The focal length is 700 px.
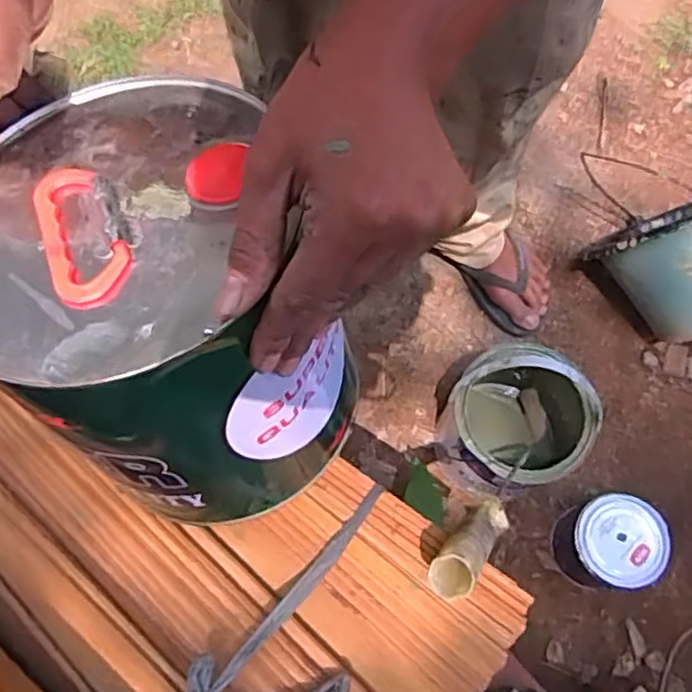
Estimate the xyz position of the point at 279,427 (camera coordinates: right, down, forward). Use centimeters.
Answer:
(-3.6, 4.4, 38.3)

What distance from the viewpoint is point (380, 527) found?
1.715 feet

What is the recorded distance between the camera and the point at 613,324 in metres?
1.062

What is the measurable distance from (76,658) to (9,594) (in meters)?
0.064

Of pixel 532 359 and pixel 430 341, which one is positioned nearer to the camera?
pixel 532 359

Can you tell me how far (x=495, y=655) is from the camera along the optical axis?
494 mm

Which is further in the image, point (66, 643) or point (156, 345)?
point (66, 643)

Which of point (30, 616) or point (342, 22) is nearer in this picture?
point (342, 22)

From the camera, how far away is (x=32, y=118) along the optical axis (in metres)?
0.381

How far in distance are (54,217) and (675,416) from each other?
3.073 ft

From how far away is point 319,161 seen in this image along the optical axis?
267mm

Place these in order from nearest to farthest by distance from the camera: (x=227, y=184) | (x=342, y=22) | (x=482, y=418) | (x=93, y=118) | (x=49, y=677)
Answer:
(x=342, y=22)
(x=227, y=184)
(x=93, y=118)
(x=49, y=677)
(x=482, y=418)

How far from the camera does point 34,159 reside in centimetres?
37.0

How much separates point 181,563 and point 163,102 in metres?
0.337

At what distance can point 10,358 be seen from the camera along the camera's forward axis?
0.989ft

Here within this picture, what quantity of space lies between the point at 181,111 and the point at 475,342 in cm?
74.6

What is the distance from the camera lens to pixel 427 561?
0.513m

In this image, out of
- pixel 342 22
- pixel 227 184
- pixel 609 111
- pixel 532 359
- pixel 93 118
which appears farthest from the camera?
pixel 609 111

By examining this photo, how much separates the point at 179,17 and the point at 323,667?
1.124m

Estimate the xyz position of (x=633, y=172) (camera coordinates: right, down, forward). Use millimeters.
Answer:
(467, -283, 1139)

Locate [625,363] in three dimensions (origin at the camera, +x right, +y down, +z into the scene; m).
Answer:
(0.415, 0.026, 1.042)

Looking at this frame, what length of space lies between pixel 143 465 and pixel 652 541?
0.688 m

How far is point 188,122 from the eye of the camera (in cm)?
36.5
